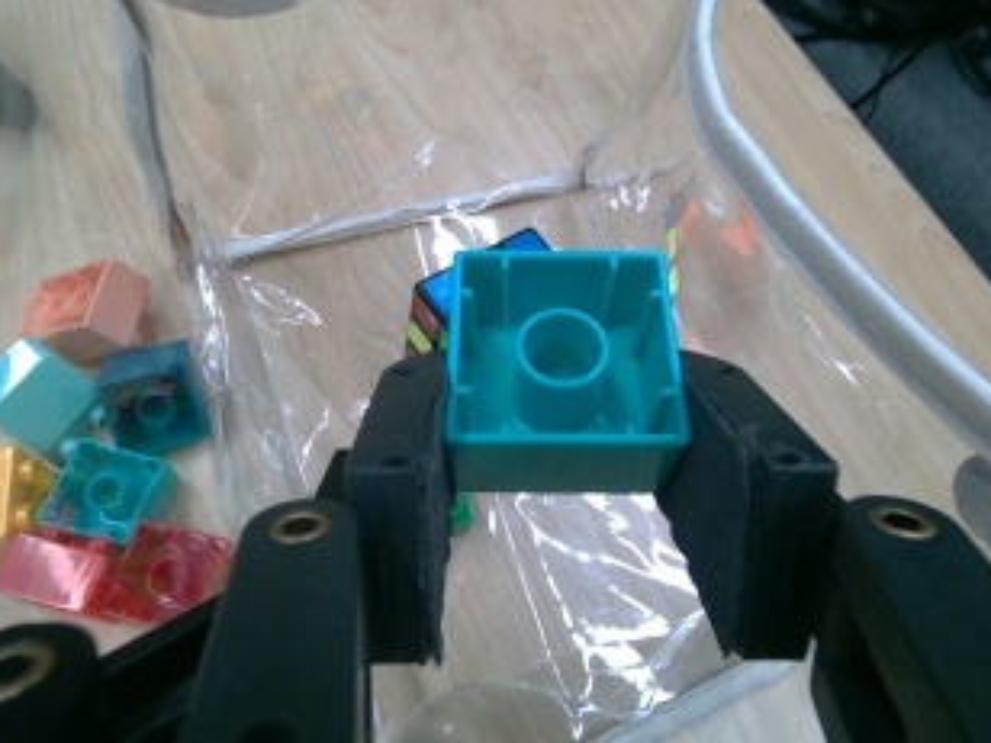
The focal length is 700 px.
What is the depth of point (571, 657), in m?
0.26
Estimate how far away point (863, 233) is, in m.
0.38
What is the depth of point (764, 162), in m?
0.12
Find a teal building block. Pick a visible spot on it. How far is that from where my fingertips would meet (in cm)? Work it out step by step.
Where the fingertips would meet: pixel (552, 398), depth ~ 11.2 cm
Teal building block: pixel (30, 394), depth ~ 24.5 cm
Ahead = object depth - fingertip depth = 24.5 - 11.2 = 13.3 cm
Right of the fingertips ~ -17.3 cm
Down from the fingertips ~ 0.6 cm
Distance = sqrt(ahead**2 + right**2 + down**2) = sqrt(13.3**2 + (-17.3)**2 + 0.6**2) = 21.8 cm
